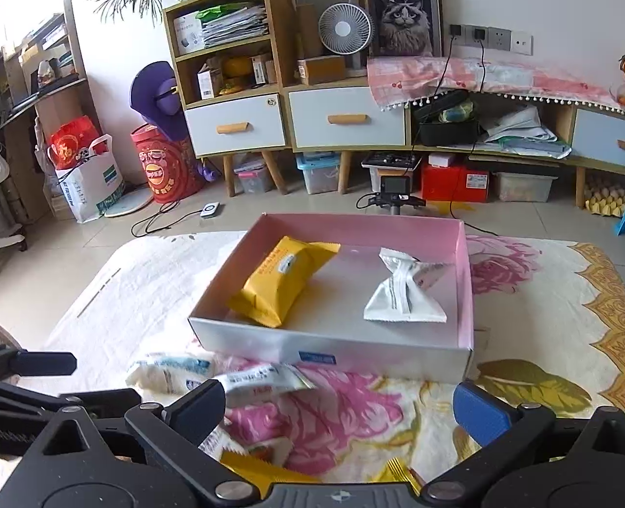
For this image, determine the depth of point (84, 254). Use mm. approximately 1311 millimeters
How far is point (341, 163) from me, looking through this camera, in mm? approximately 1216 millimeters
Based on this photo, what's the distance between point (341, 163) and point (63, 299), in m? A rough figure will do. approximately 1.12 meters
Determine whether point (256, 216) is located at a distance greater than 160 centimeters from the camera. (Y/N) N
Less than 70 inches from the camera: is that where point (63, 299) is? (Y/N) Y
